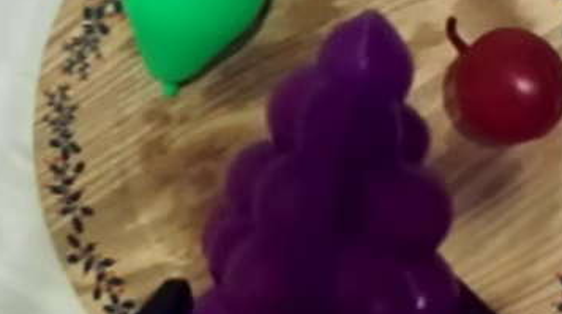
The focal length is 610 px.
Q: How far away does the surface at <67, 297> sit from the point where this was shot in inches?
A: Approximately 13.7 inches
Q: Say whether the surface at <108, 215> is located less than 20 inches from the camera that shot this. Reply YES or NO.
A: YES
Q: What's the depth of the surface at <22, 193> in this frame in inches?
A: Approximately 13.6 inches
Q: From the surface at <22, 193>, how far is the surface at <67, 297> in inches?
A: Approximately 2.7 inches
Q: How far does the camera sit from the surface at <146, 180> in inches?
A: Approximately 12.7 inches
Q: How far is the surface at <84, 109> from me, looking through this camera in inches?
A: Approximately 12.6 inches
